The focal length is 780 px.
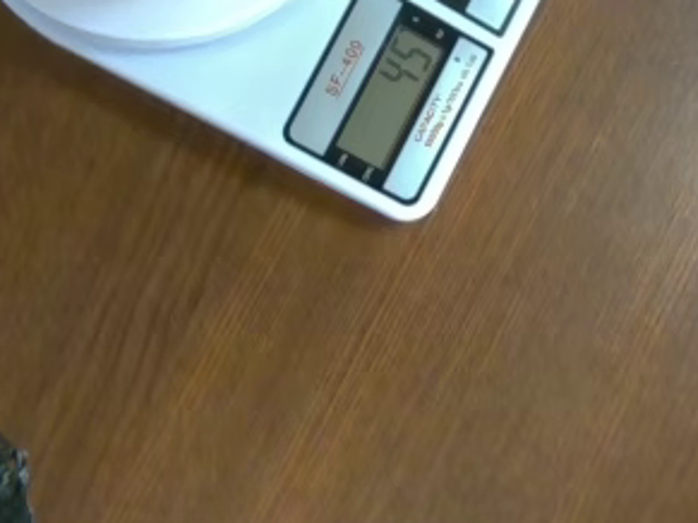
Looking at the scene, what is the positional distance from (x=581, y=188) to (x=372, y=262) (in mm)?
89

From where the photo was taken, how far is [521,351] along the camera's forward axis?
0.305m

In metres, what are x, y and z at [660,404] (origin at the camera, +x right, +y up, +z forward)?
(0.124, -0.057, 0.305)

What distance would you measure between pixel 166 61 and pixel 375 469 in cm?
17.1

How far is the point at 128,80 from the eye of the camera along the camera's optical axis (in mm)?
285

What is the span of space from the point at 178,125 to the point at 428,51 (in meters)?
0.100

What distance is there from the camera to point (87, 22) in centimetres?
27.0

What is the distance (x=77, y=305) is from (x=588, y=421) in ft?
0.665

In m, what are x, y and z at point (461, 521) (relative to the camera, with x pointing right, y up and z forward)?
(0.044, -0.101, 0.303)

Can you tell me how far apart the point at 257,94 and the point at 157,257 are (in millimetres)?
75

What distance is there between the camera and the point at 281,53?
11.10 inches

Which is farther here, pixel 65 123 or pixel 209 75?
pixel 65 123

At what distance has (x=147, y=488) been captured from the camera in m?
0.303

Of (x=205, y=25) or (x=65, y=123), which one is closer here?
(x=205, y=25)

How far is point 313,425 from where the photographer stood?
30.4 cm

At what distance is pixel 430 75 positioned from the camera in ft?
0.944

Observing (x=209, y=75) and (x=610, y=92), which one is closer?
(x=209, y=75)

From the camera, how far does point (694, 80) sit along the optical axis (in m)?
0.307

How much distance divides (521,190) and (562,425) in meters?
0.094

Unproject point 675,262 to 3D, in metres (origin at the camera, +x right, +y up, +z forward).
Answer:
(0.131, -0.001, 0.306)

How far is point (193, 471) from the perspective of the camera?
0.303 meters
